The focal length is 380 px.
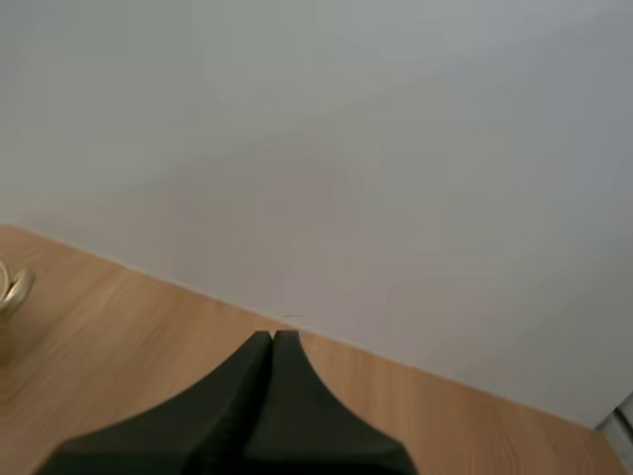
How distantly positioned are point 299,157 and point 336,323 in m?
0.218

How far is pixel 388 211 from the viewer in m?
0.415

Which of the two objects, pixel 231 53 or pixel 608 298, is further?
pixel 608 298

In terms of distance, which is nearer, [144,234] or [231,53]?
[231,53]

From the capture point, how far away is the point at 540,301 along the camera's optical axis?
1.440 ft

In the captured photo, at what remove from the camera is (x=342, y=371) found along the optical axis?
0.466 metres

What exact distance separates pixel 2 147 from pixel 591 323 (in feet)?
2.381

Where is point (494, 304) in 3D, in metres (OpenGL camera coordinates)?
(0.206, -0.074, -0.449)

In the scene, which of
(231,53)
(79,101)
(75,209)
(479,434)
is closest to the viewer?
(231,53)

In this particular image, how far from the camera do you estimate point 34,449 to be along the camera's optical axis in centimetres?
29.7

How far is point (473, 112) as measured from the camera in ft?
1.182

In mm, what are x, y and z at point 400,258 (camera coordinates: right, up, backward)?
(93, -20, -439)

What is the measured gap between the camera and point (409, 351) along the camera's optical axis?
50.0 cm

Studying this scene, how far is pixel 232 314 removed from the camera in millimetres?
492

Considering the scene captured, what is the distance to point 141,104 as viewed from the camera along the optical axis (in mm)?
401

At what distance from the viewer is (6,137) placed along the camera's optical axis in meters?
0.445

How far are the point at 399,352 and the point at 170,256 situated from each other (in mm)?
321

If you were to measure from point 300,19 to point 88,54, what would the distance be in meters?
0.221

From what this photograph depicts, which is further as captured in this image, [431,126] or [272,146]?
[272,146]

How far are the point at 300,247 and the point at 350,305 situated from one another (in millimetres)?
99

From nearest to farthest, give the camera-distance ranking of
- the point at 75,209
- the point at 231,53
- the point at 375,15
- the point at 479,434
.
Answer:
the point at 375,15 < the point at 231,53 < the point at 479,434 < the point at 75,209

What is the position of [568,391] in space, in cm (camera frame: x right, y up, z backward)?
(32.5, -19.6, -49.4)

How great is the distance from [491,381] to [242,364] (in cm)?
50.8
